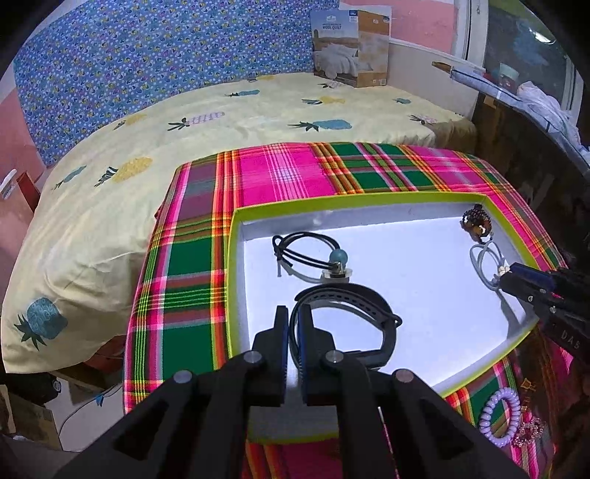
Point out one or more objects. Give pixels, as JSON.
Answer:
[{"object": "black strap bracelet", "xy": [353, 313]}]

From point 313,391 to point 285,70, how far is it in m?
1.567

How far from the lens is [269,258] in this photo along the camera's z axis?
174 mm

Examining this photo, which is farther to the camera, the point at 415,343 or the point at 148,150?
the point at 148,150

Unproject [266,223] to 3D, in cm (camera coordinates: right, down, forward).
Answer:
(-2.0, -2.3, 17.6)

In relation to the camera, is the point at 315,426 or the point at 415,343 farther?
the point at 415,343

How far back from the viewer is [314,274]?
0.164 meters

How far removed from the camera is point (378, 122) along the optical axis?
0.581 meters

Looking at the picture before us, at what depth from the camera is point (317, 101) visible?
71.6cm

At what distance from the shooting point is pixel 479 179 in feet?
0.886

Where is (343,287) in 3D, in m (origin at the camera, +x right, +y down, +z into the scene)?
(0.033, 0.022, 0.139)

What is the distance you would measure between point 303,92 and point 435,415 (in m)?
1.094

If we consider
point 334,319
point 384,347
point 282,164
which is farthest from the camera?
point 282,164

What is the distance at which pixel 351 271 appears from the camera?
0.163 m

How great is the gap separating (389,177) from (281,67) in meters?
1.336

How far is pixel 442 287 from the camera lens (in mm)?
154

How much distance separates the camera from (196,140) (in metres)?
0.498

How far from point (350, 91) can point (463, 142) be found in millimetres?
595
